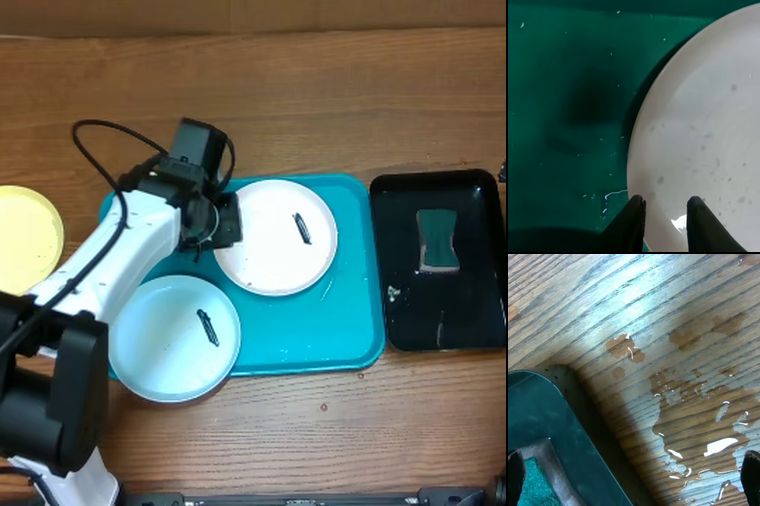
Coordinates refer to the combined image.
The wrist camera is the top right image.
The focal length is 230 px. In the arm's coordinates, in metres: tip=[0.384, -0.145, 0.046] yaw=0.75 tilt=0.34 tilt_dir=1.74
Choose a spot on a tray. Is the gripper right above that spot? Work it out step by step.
Tray: at (735, 119)
Going straight down, the gripper lands at: (650, 167)
Error right in the image ≈ 0.057 m
Error up in the image ≈ 0.029 m
Image right, in the arm's axes = (cos(yaw), sin(yaw)) = (cos(0.75), sin(0.75)) = (0.732, 0.682)
Image up, in the arm's axes = (-sin(yaw), cos(yaw)) = (-0.682, 0.732)
Move = error right · image right + error up · image up = 0.057 · (0.732, 0.682) + 0.029 · (-0.682, 0.732) = (0.022, 0.060) m
Goal = tip + move = (0.384, -0.145) + (0.022, 0.060) = (0.406, -0.085) m
Distance to move = √(0.022² + 0.060²) = 0.064 m
Lined up (within 0.02 m)? 0.064 ≥ 0.02, so no
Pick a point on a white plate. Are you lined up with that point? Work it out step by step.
White plate: at (743, 140)
Going straight down, the gripper lands at: (650, 167)
Error right in the image ≈ 0.063 m
Error up in the image ≈ 0.015 m
Image right, in the arm's axes = (cos(yaw), sin(yaw)) = (cos(0.75), sin(0.75)) = (0.732, 0.682)
Image up, in the arm's axes = (-sin(yaw), cos(yaw)) = (-0.682, 0.732)
Move = error right · image right + error up · image up = 0.063 · (0.732, 0.682) + 0.015 · (-0.682, 0.732) = (0.036, 0.054) m
Goal = tip + move = (0.384, -0.145) + (0.036, 0.054) = (0.420, -0.091) m
Distance to move = √(0.036² + 0.054²) = 0.065 m
Lined up (within 0.02 m)? 0.065 ≥ 0.02, so no
